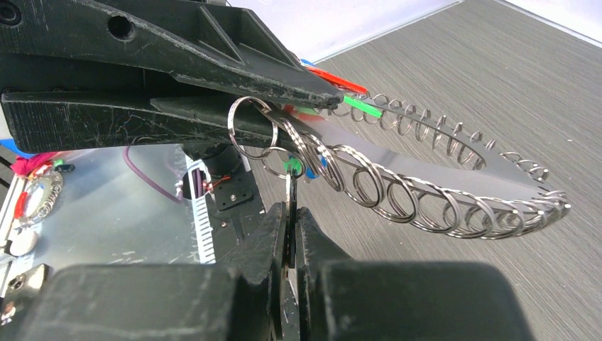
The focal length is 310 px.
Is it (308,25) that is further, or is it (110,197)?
(308,25)

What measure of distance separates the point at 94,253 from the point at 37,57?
0.57m

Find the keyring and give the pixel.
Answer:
(454, 181)

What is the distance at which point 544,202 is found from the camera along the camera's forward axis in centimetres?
9.4

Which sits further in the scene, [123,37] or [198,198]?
[198,198]

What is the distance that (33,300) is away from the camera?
0.52m

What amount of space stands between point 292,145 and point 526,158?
20.04 inches

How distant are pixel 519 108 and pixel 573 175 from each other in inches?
6.09

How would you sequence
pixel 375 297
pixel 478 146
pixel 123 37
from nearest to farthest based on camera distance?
1. pixel 375 297
2. pixel 123 37
3. pixel 478 146

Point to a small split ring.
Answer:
(250,128)

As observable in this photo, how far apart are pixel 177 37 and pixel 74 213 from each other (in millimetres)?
712

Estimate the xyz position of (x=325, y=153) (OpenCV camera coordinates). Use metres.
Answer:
(0.008, -0.006, 0.091)

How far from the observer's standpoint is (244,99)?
114 mm

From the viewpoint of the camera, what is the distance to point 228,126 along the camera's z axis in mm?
115

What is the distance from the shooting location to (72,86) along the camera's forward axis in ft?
0.38

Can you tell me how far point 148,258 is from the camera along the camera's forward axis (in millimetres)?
533

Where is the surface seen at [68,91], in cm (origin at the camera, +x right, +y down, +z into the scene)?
(-8.7, -3.1, 11.6)

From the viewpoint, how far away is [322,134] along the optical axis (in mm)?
104

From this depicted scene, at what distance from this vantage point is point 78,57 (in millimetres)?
104
